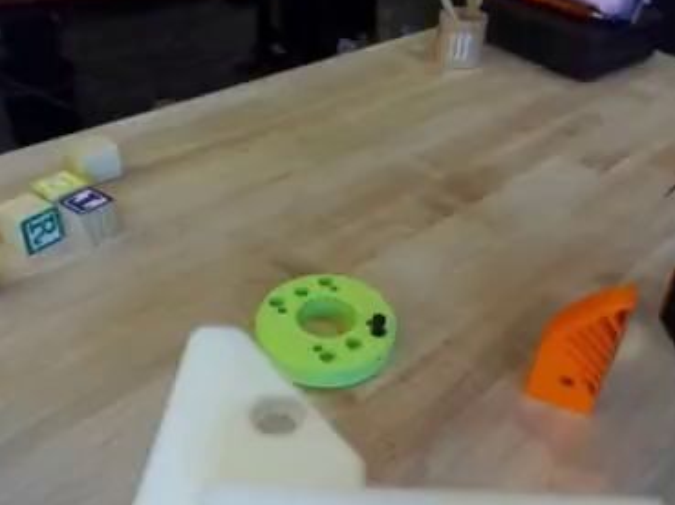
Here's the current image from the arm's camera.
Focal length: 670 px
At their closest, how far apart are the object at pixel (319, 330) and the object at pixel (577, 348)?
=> 3.2 inches
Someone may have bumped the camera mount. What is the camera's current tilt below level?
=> 37°
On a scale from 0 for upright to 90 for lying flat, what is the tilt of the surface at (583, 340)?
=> 1°
